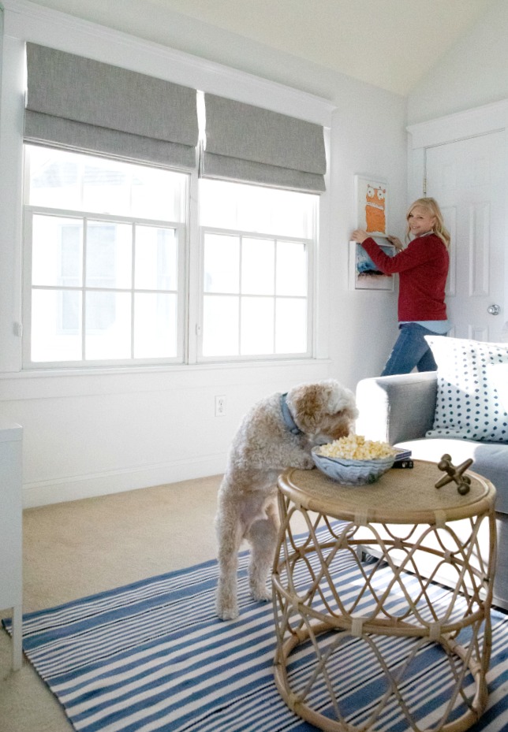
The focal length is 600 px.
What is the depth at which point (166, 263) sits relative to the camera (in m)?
3.45

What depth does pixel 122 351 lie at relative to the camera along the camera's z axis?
334 centimetres

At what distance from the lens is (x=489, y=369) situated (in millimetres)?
2379

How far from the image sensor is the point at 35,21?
2.82m

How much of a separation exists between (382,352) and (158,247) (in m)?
1.92

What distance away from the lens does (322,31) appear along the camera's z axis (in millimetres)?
3758

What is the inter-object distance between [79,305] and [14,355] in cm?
44

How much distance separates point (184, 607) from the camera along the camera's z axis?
1966 mm

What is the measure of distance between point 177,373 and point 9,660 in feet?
6.45

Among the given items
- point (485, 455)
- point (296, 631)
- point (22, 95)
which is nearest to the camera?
point (296, 631)

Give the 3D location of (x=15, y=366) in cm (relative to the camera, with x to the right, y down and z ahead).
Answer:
(-115, 0, 290)

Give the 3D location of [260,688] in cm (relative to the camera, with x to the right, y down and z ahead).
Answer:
(2, 82, 153)

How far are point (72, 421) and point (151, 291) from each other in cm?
84

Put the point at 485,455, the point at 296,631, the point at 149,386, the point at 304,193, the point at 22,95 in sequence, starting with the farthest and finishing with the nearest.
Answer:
1. the point at 304,193
2. the point at 149,386
3. the point at 22,95
4. the point at 485,455
5. the point at 296,631

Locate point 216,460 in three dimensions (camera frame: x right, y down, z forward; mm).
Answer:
(-227, 574, 3666)

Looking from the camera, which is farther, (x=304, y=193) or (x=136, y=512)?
(x=304, y=193)

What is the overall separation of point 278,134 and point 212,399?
167 centimetres

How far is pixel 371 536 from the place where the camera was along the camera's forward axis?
2223 mm

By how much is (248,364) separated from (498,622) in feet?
7.20

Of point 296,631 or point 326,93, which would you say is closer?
point 296,631

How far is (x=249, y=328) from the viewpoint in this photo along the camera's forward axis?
3824 millimetres

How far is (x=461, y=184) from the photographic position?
4184 mm

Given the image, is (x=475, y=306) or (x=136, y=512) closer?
(x=136, y=512)
